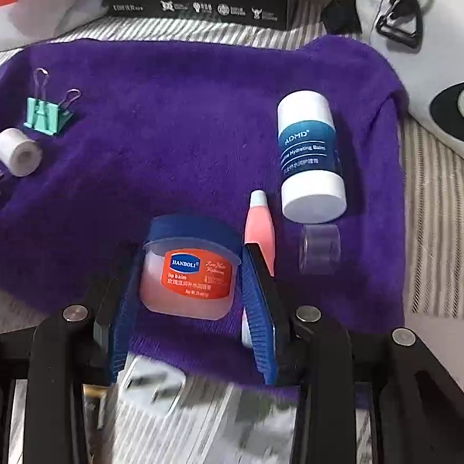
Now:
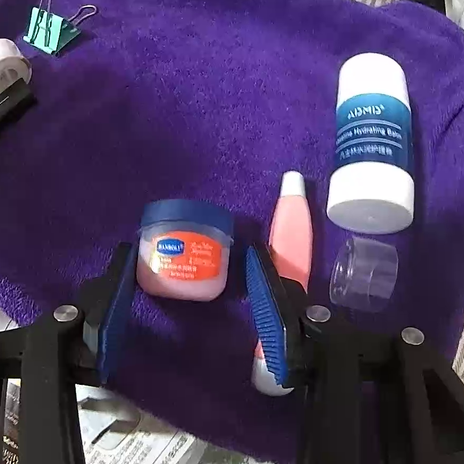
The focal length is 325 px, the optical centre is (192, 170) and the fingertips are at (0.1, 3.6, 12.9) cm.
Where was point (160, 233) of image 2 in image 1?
[168, 249]
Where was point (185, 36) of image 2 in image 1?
[158, 103]
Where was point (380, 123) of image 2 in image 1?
[307, 142]
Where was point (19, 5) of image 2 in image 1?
[14, 96]
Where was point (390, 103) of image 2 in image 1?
[314, 126]
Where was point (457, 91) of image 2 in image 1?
[373, 98]
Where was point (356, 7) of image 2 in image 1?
[284, 54]
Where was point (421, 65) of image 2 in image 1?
[342, 85]
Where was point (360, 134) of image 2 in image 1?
[295, 154]
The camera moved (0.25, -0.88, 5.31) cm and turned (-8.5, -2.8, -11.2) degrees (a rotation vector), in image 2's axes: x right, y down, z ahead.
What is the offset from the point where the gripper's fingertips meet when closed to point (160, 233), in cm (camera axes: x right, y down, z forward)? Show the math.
Match in image 1: (168, 249)
Lens distortion: small
Without the rotation = (168, 249) rotated by (8.5, 2.8, 11.2) degrees = (174, 195)
Disparity in y = 195 - 233 = -38 px
Pixels from centre = 195 - 170 = 25 px
Depth = (focal length * move down - pixels from centre * move ahead) / disparity = (325 * (-0.88) - 25 * 5.31) / (-38) = (-286 - 132.75) / (-38) = -418.75 / (-38) = 11.0 cm
Right of the camera = (x - centre x) * depth / focal length = (160 - 192) * 11.0 / 325 = -1.1 cm
Down from the camera = (y - centre y) * depth / focal length = (233 - 170) * 11.0 / 325 = 2.1 cm
Offset = (right, down, depth) - fingertips = (-1.1, 2.1, 11.0) - (0.1, 3.6, 12.9) = (-1.2, -1.5, -1.9) cm
Would closing now pinch that exact spot? no
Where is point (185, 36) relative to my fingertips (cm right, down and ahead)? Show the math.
Match in image 1: (158, 103)
Lens distortion: too large to triangulate
Estimated depth ≈ 18.8 cm
Right of the camera ≈ -0.4 cm
Down from the camera ≈ -8.2 cm
Offset = (right, down, depth) - fingertips = (-0.4, -8.2, 18.8) - (0.1, 3.6, 12.9) = (-0.5, -11.8, 5.9) cm
Would closing now pinch that exact spot? no
